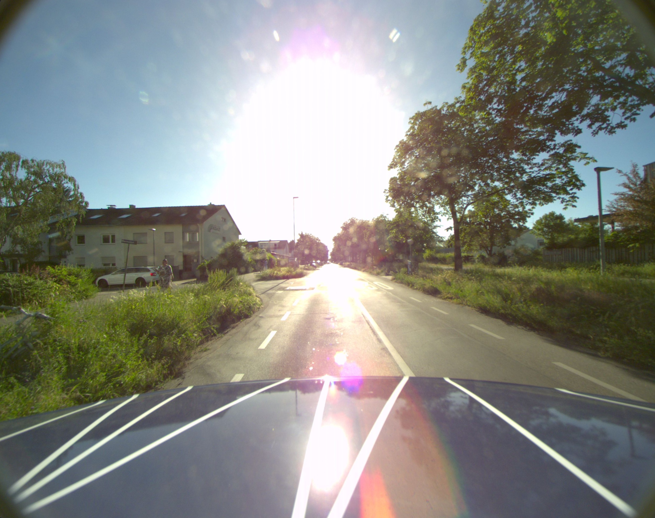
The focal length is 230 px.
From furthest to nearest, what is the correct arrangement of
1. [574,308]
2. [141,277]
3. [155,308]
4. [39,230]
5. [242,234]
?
[242,234], [39,230], [141,277], [574,308], [155,308]

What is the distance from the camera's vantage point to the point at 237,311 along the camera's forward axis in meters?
6.22

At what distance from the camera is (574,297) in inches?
238

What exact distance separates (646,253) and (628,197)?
10.1 feet

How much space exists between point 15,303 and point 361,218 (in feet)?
196

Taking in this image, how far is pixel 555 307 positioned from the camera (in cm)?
599

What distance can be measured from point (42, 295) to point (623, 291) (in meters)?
17.9

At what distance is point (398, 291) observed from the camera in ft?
38.7

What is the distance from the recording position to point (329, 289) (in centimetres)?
1292

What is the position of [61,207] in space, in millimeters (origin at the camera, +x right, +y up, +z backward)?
(-24394, 4934, -20961)

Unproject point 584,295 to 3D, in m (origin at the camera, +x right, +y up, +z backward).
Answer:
(7.27, -0.97, -6.55)

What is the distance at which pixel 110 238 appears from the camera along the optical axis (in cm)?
2919

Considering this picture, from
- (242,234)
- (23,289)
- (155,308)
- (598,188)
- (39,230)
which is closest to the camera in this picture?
(155,308)

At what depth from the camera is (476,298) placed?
7872mm

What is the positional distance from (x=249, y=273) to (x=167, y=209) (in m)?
16.0

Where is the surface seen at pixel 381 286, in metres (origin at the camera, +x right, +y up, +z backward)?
(3.19, -1.51, -13.93)

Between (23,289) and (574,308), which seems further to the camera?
(23,289)

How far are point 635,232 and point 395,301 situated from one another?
1501 cm

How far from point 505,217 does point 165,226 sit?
3729cm

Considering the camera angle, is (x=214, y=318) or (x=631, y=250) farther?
(x=631, y=250)

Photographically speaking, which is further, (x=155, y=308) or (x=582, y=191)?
(x=582, y=191)

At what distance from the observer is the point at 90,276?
10783 millimetres

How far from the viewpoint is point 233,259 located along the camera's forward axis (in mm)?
23736
